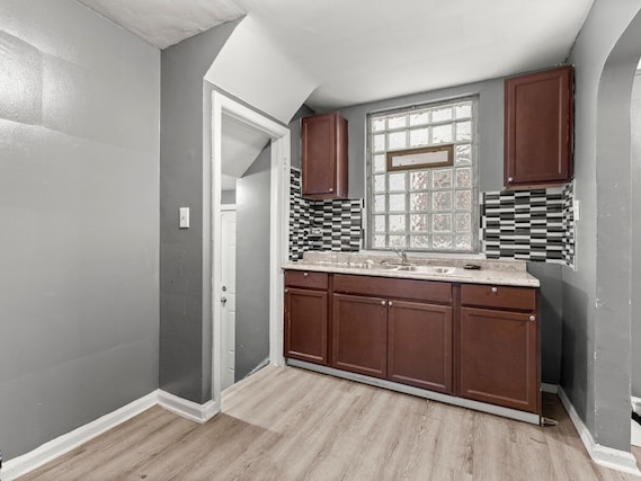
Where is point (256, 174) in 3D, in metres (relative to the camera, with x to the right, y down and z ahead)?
(-0.62, -0.64, 3.06)

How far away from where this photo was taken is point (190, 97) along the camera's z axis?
208cm

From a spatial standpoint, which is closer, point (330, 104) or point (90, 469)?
point (90, 469)

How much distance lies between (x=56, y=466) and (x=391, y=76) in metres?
3.32

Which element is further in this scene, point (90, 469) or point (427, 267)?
point (427, 267)

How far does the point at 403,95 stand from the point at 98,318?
300 cm

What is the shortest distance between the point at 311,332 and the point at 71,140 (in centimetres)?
212

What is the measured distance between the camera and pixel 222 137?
2.65m

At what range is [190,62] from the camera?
2.08m

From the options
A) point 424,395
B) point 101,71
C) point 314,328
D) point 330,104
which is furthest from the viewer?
point 330,104

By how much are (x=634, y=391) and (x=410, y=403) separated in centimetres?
151

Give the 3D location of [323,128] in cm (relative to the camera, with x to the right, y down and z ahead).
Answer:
(3, -108, 308)

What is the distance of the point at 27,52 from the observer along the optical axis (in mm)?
1511

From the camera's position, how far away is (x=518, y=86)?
7.48 feet

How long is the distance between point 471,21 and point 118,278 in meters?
2.71

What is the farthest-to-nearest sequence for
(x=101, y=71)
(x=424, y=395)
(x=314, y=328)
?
(x=314, y=328) → (x=424, y=395) → (x=101, y=71)

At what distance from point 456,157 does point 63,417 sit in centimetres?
334

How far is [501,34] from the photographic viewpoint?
211 centimetres

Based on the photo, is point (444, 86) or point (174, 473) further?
point (444, 86)

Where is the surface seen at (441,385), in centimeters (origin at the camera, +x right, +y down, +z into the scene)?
(83, 101, 224)

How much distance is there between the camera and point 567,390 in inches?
87.8

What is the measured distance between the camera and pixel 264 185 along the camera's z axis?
302 centimetres

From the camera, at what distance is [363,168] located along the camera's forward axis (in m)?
3.21
